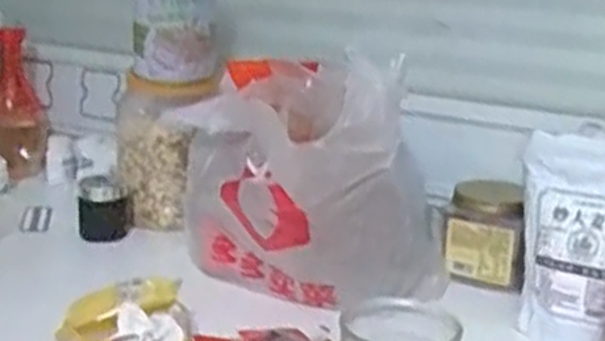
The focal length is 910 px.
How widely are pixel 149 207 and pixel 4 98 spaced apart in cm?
31.3

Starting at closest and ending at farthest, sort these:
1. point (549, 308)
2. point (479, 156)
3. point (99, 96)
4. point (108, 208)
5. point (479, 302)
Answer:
point (549, 308) < point (479, 302) < point (108, 208) < point (479, 156) < point (99, 96)

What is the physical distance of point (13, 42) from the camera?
1.201 metres

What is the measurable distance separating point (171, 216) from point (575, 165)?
0.485 metres

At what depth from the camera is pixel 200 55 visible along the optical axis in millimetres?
1064

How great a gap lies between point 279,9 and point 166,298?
0.439 meters

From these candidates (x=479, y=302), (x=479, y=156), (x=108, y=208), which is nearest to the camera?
(x=479, y=302)

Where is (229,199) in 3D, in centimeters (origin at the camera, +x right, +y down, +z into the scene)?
(-7.3, 2.9, 91.4)

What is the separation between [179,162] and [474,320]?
1.301ft

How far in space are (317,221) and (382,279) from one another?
104 millimetres

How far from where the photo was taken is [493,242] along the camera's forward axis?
965 millimetres

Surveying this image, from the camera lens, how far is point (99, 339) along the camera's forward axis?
759 mm

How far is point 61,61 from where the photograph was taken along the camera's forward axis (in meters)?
1.289

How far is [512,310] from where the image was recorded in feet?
3.049

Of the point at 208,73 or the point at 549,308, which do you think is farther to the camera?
the point at 208,73

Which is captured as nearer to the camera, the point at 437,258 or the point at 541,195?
the point at 541,195

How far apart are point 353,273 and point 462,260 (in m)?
0.160

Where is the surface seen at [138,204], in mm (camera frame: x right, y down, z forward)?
(-196, 41, 1081)

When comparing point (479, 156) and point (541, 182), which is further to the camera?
point (479, 156)

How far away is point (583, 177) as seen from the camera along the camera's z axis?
843 mm

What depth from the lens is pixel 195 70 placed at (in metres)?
1.073

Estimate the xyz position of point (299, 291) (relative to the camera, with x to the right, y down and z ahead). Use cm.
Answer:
(-0.3, 11.8, 89.5)

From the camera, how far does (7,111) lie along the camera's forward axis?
123.7 cm
